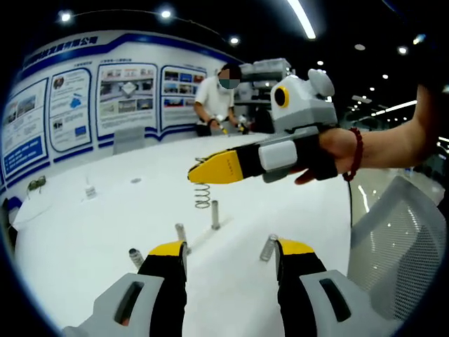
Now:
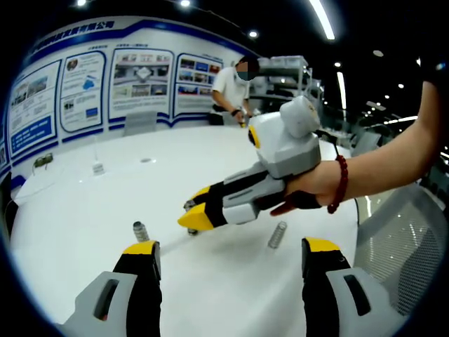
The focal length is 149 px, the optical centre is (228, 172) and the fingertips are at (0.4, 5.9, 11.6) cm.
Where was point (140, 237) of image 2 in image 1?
[137, 262]
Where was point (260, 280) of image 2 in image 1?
[253, 292]
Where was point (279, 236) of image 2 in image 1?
[270, 249]
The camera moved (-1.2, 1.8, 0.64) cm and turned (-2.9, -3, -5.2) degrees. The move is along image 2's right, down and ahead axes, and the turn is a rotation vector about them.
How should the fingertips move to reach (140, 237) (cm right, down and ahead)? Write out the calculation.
Match in image 1: (137, 262)
Lens distortion: too large to triangulate
Estimated depth: about 13.9 cm
Right of the camera: about -10.2 cm
Down from the camera: about 7.6 cm
Offset = (right, down, depth) - fingertips = (-10.2, 7.6, 13.9) - (0.4, 5.9, 11.6) = (-10.6, 1.7, 2.3) cm
Would closing now pinch that exact spot? no
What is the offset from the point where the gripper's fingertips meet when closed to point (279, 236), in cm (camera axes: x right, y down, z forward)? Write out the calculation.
Match in image 1: (270, 249)
Lens distortion: too large to triangulate
Estimated depth: about 20.2 cm
Right of the camera: about 7.8 cm
Down from the camera: about 9.8 cm
Offset = (right, down, depth) - fingertips = (7.8, 9.8, 20.2) - (0.4, 5.9, 11.6) = (7.4, 3.9, 8.6) cm
Would closing now pinch that exact spot? no
